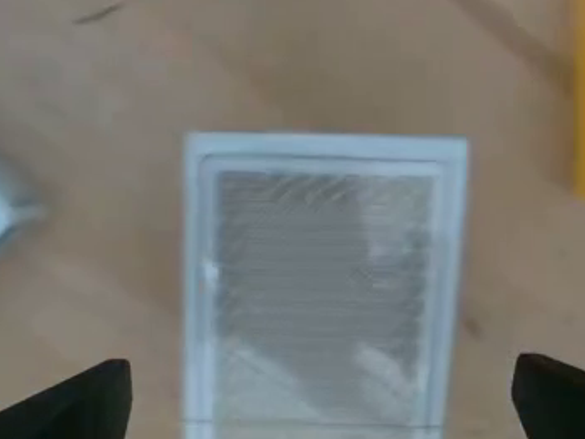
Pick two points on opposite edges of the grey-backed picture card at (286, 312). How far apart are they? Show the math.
True size ~ 7.6 cm
Endpoints: (183, 311), (457, 316)
Size in pixels = sqrt((457 - 183)**2 + (316 - 311)**2) = 274 px
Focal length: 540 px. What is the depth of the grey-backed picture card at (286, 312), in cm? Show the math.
Distance = focal length * true size / size in pixels = 540 * 7.6 / 274 = 15.0 cm
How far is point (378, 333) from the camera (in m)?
0.15
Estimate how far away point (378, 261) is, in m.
0.15
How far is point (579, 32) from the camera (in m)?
0.13
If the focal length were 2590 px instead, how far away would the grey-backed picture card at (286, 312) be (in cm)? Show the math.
Distance = focal length * true size / size in pixels = 2590 * 7.6 / 274 = 71.8 cm
